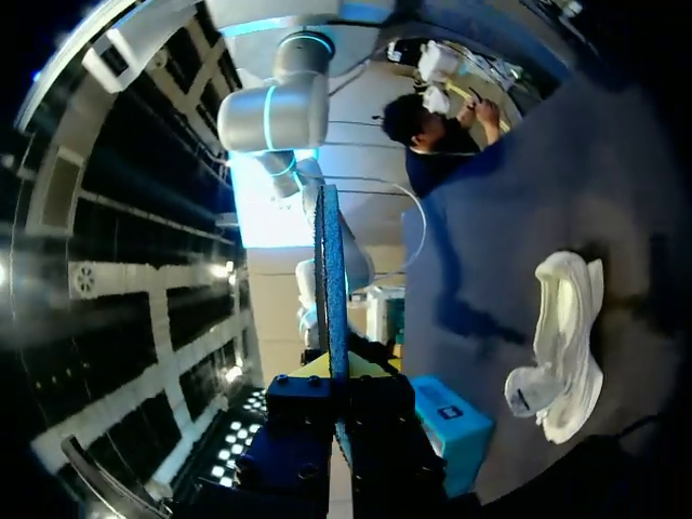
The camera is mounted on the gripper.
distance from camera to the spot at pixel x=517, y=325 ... 13.6 in
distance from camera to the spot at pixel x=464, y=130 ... 37.4 in
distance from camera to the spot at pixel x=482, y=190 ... 18.0 in
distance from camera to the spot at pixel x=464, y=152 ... 37.1 in
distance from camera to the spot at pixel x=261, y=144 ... 12.5 in
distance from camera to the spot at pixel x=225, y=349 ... 235.1 in
